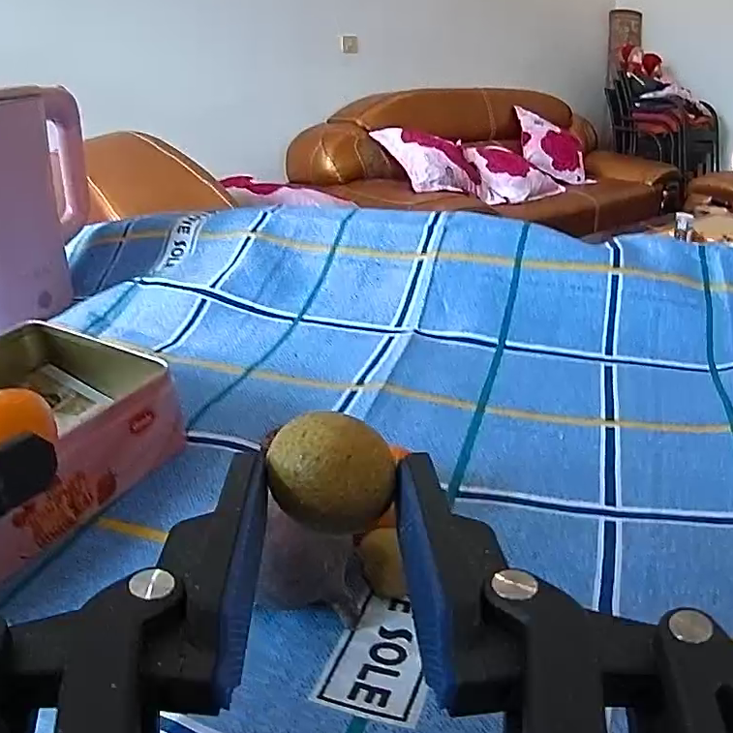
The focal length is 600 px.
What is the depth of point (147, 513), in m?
0.26
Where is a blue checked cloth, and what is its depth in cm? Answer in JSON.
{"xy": [655, 416], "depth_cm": 30.8}
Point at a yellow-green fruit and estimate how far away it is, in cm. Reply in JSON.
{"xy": [331, 469], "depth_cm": 11.2}
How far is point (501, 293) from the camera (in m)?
0.43
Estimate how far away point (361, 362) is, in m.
0.39
